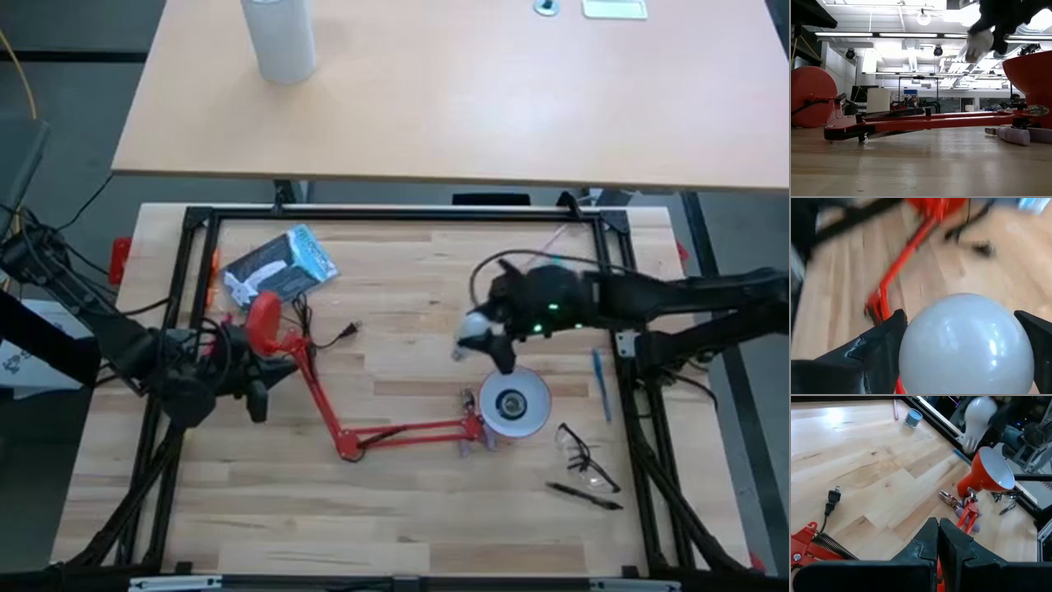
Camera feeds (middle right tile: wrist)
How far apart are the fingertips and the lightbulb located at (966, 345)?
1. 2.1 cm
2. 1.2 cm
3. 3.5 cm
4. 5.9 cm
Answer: 3. 3.5 cm
